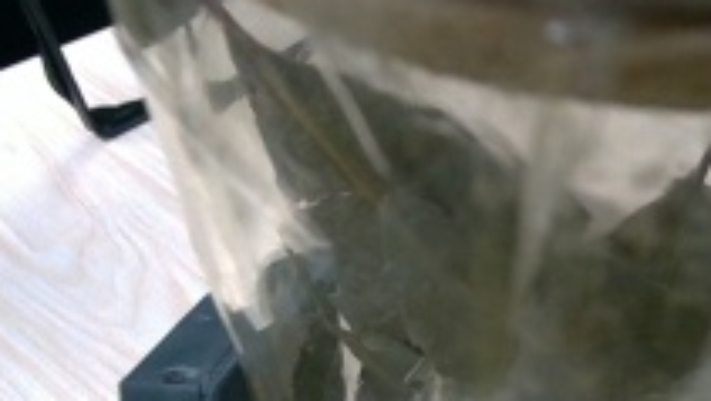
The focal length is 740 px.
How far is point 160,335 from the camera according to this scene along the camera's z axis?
0.291m

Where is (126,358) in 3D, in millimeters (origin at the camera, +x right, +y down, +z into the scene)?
(-82, 59, 285)

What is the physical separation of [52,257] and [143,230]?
38 millimetres

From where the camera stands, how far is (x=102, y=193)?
368 mm

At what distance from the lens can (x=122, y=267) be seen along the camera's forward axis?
32.5 cm

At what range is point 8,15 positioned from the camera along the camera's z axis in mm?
1107

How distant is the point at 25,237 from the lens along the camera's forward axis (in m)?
0.352

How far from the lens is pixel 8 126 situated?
1.390 feet

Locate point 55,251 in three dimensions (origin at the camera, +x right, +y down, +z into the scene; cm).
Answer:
(-12.5, 2.2, 34.0)

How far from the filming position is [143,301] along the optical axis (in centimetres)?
30.8

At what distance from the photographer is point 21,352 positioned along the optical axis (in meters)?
0.298
